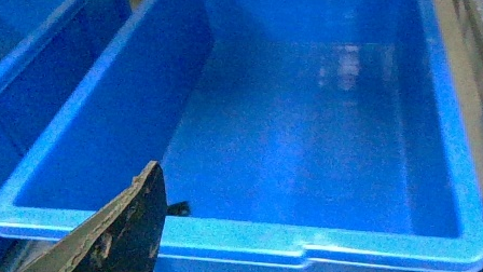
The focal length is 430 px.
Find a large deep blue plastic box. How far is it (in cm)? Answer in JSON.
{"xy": [283, 79], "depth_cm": 68.9}
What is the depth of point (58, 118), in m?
0.385
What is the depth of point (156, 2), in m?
0.571
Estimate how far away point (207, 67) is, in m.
0.720
